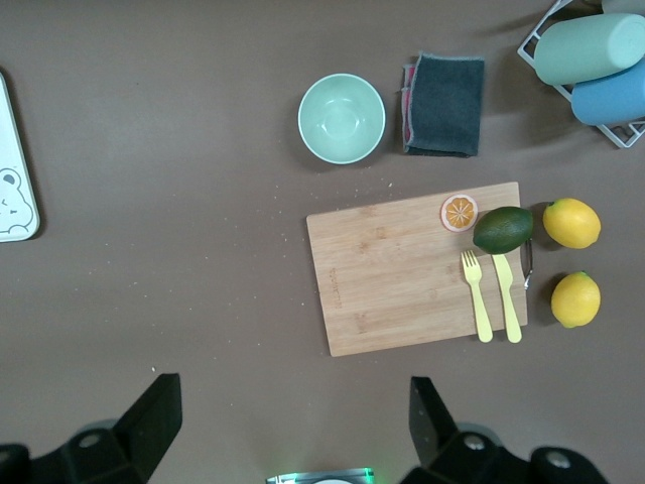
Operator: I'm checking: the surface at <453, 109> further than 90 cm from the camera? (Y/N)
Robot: N.
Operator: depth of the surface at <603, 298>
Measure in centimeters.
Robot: 64.2 cm.
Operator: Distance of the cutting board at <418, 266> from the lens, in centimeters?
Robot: 61.6 cm.
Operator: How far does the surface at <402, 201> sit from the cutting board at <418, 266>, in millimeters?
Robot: 107 mm.
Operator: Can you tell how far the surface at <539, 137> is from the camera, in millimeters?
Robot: 592 mm.
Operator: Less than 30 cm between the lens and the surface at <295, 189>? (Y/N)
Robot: N.
